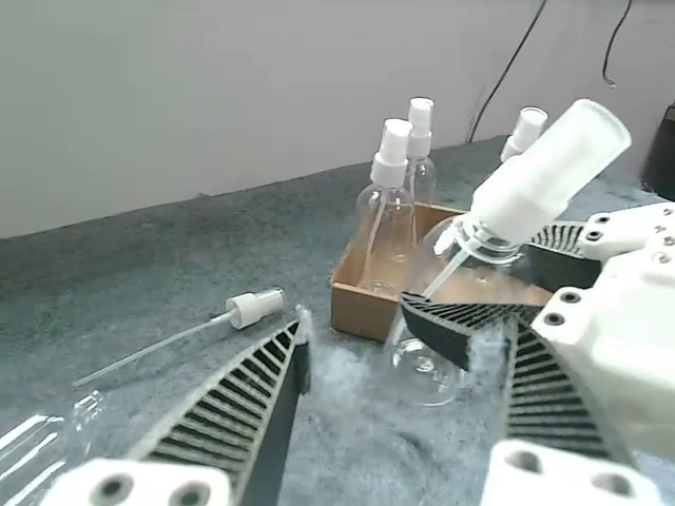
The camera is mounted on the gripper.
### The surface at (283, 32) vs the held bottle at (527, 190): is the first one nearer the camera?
no

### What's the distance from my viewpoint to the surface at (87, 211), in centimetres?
45.6

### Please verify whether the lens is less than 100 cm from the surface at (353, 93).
yes

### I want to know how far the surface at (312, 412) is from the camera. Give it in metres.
0.289

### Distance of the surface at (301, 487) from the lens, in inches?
9.8

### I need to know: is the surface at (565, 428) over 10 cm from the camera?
no

